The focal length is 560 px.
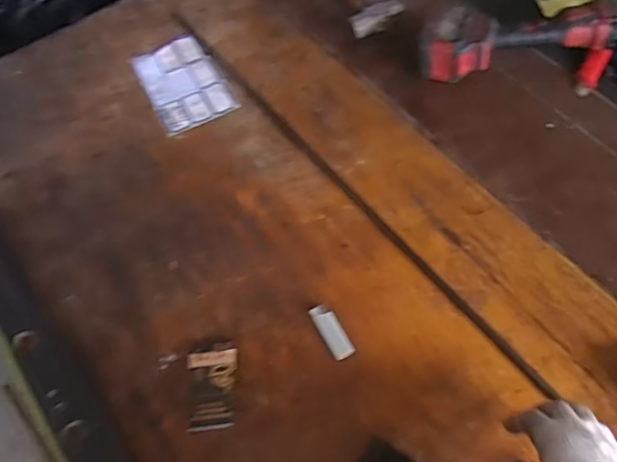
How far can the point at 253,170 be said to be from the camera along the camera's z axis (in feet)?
2.817

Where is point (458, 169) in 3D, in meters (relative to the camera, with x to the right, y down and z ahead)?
(0.228, -0.092, 0.834)

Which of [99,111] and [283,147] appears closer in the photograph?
[283,147]

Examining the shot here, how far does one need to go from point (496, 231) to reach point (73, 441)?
0.593m

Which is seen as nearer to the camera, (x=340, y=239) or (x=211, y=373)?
(x=211, y=373)

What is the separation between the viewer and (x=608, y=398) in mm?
629

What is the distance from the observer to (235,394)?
0.689 m

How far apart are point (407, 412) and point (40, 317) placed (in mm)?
490

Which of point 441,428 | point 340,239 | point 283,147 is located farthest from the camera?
point 283,147

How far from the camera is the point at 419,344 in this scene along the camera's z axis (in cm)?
69.9

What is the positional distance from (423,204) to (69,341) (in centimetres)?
50.6

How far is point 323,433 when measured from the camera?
656 millimetres

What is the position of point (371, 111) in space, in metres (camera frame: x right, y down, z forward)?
(0.104, -0.194, 0.916)

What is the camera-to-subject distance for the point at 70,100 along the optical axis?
1.009 m

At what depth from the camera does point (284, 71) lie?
0.974 meters

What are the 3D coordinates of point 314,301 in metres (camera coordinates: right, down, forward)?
(0.010, 0.094, 0.758)

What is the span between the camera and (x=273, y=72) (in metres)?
0.979

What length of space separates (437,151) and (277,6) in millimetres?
435

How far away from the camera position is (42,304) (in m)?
0.793

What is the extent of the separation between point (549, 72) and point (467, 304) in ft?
1.474

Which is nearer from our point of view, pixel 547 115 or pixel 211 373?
pixel 211 373

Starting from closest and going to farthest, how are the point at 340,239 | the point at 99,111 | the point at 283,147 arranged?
the point at 340,239 → the point at 283,147 → the point at 99,111

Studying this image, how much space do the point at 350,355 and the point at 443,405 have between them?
12.8cm
